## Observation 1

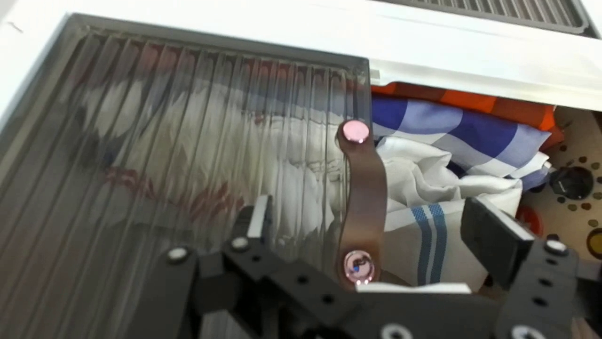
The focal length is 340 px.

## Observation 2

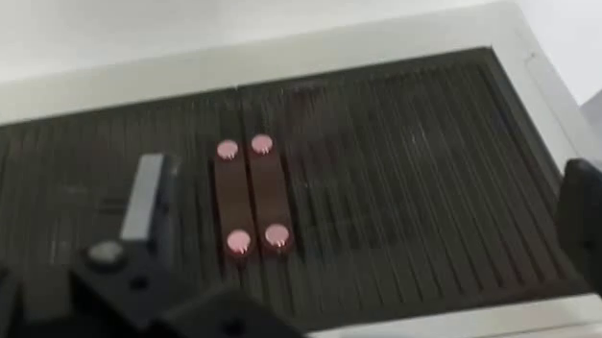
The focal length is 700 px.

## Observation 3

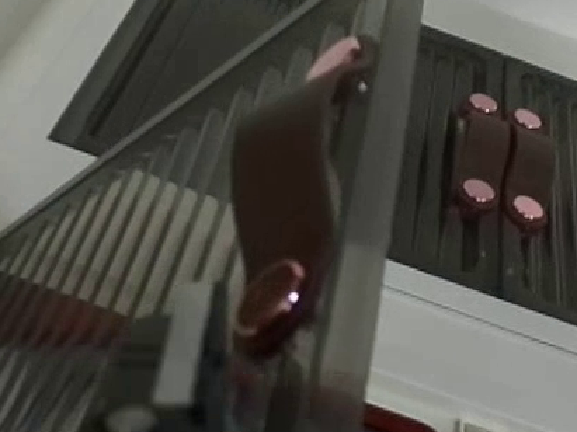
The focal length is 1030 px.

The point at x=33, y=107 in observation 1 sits 21.0cm from the camera.
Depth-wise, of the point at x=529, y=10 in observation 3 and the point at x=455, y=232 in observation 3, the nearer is the point at x=455, y=232 in observation 3.
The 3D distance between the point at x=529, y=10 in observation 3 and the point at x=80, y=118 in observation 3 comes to 29.3cm.
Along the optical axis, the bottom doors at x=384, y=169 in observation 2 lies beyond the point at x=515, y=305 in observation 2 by 7.1cm.
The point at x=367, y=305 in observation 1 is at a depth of 8.2cm.
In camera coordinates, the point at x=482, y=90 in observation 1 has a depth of 24.8cm.
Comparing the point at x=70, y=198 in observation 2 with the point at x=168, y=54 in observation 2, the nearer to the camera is the point at x=70, y=198 in observation 2.
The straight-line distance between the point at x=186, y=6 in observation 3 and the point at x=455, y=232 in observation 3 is 19.2cm.
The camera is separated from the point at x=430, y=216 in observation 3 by 46.5cm.
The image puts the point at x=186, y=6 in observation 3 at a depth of 54.1cm.
